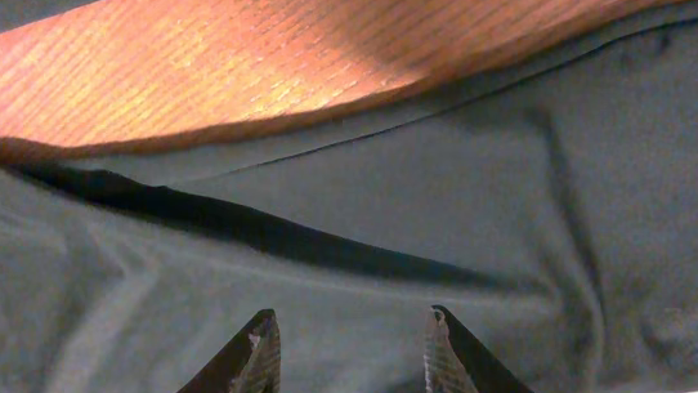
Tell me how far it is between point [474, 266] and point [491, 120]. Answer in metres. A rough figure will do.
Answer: They're about 0.06 metres apart.
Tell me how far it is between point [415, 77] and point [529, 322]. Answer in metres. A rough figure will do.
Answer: They're about 0.11 metres apart.
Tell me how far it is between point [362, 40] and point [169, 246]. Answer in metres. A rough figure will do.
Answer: They're about 0.13 metres apart.
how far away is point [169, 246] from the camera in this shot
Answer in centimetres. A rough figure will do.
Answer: It's 20 centimetres away.
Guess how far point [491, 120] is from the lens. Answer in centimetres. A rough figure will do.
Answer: I'd say 15 centimetres.
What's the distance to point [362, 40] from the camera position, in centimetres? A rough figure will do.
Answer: I'd estimate 15 centimetres.
